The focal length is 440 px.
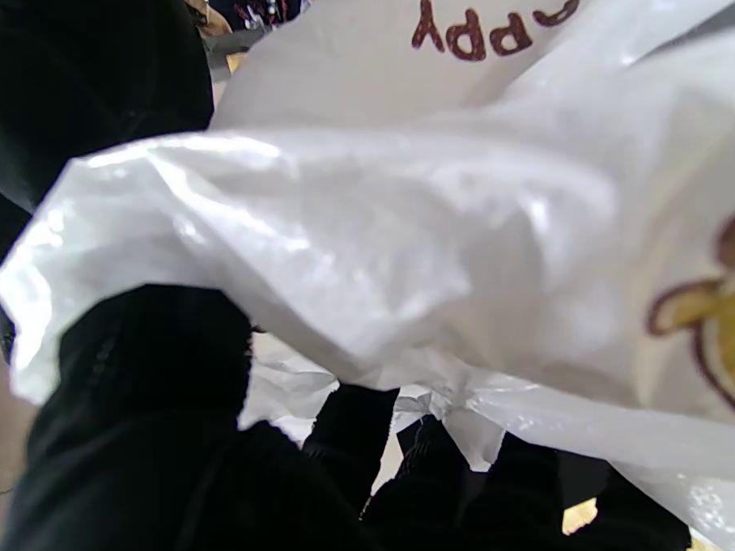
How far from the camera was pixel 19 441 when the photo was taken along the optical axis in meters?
0.544

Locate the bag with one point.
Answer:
(432, 246)

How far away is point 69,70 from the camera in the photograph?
109 millimetres

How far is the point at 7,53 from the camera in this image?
10.0cm

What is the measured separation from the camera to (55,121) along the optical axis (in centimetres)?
10.7

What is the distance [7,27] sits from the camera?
3.95 inches

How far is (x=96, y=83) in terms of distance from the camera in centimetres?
11.5

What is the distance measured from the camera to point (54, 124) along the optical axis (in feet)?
0.351
